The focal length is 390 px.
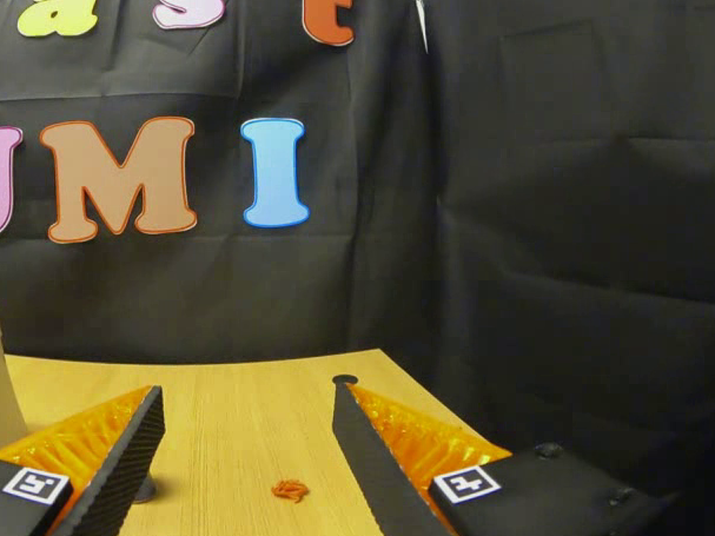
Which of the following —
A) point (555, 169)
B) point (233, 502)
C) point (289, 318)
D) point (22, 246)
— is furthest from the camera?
point (289, 318)

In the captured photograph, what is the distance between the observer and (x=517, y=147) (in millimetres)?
905

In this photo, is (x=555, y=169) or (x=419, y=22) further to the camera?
(x=419, y=22)

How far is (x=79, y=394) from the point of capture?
58.1cm

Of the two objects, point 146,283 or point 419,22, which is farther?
point 419,22

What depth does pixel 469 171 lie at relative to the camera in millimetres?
1044

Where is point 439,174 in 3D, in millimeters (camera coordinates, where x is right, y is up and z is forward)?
(263, 309, 1132)

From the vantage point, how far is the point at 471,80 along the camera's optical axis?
976 mm

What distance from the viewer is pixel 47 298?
2.277 feet

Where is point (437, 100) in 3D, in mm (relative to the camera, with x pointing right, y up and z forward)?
(282, 566, 1088)

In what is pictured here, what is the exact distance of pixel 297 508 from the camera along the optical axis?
0.408 m

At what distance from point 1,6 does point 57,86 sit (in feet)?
1.284

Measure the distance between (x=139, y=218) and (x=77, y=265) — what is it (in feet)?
0.657

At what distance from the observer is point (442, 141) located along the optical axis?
1106 mm

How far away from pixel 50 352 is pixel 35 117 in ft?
2.235

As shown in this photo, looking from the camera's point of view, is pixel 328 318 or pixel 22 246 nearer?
pixel 22 246

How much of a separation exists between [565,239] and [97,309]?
1124 millimetres

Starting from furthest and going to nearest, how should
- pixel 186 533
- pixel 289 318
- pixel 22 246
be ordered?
pixel 289 318 > pixel 22 246 > pixel 186 533

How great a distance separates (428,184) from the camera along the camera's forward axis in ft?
3.678

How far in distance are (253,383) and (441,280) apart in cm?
65.6

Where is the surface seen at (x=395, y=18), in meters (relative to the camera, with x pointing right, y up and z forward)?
(0.196, 0.886, 1.013)

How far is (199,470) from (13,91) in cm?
102.4

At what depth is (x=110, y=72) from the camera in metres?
0.678
